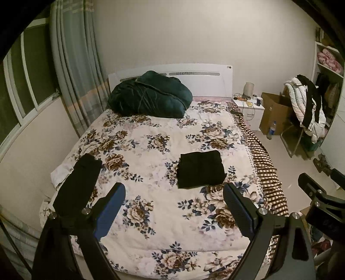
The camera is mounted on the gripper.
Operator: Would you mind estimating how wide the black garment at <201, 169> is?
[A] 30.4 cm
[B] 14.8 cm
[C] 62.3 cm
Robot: A
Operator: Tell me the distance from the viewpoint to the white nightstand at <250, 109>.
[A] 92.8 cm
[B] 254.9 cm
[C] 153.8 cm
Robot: C
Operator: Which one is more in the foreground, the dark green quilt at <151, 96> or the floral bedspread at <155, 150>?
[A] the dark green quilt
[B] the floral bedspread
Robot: B
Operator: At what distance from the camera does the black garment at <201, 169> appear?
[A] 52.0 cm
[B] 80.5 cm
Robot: B
